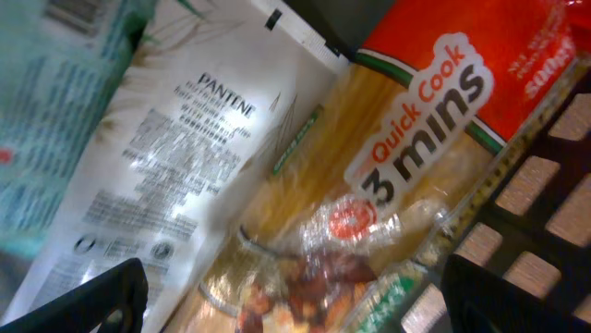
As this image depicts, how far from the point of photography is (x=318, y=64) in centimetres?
12.1

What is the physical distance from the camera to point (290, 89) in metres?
0.12

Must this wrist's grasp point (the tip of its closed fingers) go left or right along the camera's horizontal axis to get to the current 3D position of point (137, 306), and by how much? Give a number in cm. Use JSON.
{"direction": "left", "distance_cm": 4.9}

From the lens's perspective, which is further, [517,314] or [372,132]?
[372,132]

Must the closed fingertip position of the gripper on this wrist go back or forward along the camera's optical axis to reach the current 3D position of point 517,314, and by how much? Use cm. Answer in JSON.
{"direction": "back", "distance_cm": 3.3}

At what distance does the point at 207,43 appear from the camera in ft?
0.34

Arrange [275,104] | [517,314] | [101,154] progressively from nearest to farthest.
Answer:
[517,314] → [101,154] → [275,104]

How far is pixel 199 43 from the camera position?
0.336ft

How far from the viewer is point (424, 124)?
0.10 metres

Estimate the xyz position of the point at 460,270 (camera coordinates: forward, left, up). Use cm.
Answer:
(8.3, -4.6, -2.9)

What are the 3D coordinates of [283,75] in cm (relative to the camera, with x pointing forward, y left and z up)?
(11.7, 0.6, 3.6)

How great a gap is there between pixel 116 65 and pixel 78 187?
0.141 feet

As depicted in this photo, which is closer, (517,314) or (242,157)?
(517,314)

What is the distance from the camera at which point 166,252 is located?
118 millimetres

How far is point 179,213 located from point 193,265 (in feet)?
0.09

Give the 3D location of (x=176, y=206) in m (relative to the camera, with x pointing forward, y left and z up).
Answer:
(0.114, 0.046, -0.015)

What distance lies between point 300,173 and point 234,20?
59mm

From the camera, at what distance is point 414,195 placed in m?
0.11

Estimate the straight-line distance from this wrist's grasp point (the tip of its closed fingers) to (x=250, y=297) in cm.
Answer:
3.3

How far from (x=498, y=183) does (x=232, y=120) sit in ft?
0.39

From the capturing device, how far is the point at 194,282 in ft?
0.41

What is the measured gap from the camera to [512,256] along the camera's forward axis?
11.9 centimetres

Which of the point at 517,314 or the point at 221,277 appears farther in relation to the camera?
the point at 221,277

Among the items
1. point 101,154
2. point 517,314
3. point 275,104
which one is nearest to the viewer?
point 517,314

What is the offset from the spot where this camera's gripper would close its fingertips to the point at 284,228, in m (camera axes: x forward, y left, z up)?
(0.015, 0.004, 0.011)

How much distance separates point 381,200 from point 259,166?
51mm

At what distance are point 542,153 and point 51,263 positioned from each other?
0.615 feet
